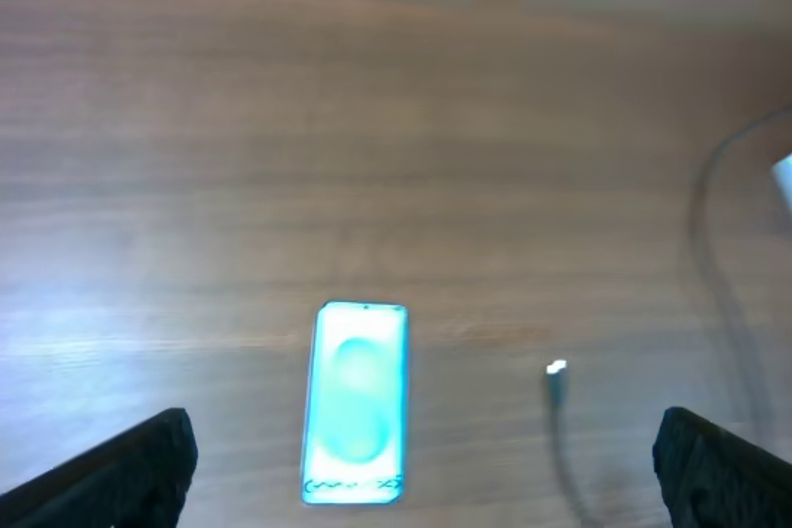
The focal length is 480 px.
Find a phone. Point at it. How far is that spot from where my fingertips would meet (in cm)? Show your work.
Where the fingertips would meet: at (424, 433), depth: about 9.5 cm
Phone: at (358, 380), depth: about 36.6 cm
Ahead = object depth - fingertip depth = 36.6 - 9.5 = 27.1 cm
Right of the fingertips: about -5.3 cm
Down from the fingertips: about 5.5 cm
Straight-line distance = sqrt(ahead^2 + right^2 + down^2) = sqrt(27.1^2 + (-5.3)^2 + 5.5^2) = 28.2 cm
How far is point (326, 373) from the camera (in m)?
0.364
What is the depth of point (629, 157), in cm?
50.5
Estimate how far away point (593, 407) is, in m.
0.402
